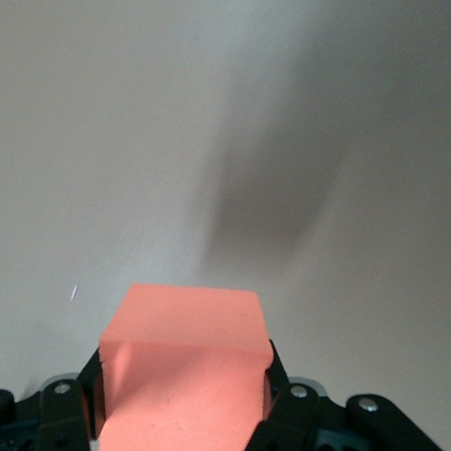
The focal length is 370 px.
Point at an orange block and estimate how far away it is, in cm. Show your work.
Location: (186, 356)
Edge pixels: (102, 367), (267, 367)
Size in the image = 267 - 102 = 165 px
True size ≈ 5.6 cm
Distance from the camera = focal length × true size / size in the image = 370 × 5.6 / 165 = 12.6 cm
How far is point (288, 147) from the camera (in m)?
0.28
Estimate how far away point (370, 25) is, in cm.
26.7
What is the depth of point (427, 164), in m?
0.28
